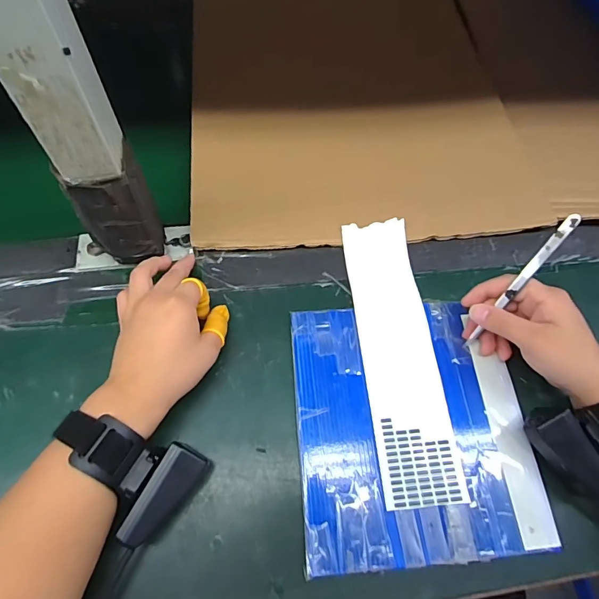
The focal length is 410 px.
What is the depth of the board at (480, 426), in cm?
34.0
